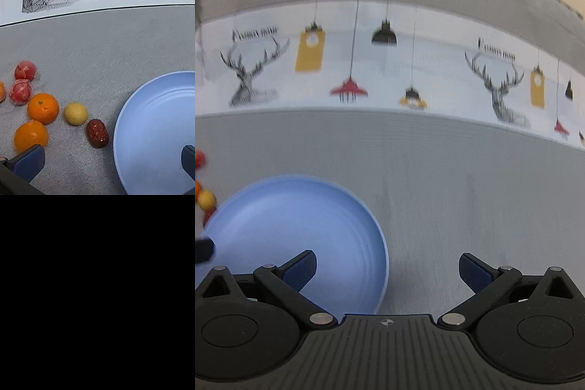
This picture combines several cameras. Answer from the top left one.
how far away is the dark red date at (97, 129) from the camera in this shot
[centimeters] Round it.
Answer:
23 centimeters
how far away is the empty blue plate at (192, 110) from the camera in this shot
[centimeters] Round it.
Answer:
25 centimeters
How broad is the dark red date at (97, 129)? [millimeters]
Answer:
23 millimeters
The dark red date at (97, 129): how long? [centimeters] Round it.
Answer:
3 centimeters
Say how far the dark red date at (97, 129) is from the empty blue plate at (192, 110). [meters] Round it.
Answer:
0.12 meters
